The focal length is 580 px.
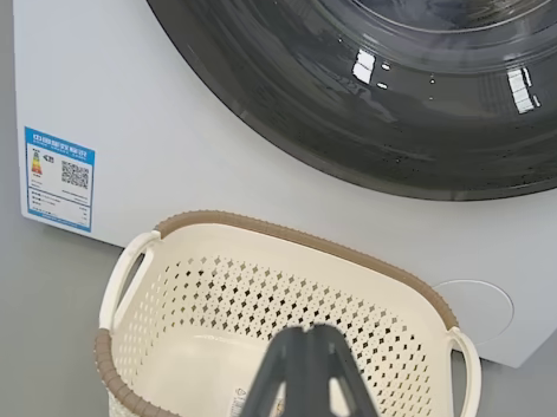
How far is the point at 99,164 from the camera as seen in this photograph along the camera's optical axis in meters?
0.544

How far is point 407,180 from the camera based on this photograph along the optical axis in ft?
1.492

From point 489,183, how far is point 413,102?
8.8cm

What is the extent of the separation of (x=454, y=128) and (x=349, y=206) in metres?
0.132

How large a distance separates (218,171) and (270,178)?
0.047 meters

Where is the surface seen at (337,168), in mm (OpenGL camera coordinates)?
(47, 31, -463)

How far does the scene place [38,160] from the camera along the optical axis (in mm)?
555

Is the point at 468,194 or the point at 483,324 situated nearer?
the point at 468,194

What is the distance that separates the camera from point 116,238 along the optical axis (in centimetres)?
60.1

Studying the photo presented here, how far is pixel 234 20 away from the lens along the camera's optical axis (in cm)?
41.3

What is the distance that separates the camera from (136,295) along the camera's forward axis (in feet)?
1.504

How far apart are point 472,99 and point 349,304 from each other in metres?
0.228

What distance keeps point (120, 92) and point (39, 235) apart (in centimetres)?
21.1

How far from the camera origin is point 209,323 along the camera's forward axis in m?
0.573

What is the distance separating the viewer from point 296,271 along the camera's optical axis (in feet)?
1.781

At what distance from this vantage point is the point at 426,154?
0.438 m

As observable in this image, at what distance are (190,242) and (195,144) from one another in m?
0.086

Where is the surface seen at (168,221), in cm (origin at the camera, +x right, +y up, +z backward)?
(-9.1, -1.2, -48.6)

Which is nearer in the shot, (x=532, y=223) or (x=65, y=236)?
(x=532, y=223)

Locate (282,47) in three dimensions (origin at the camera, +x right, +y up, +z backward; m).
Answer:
(0.002, 0.114, -0.422)

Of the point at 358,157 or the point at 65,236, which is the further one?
the point at 65,236
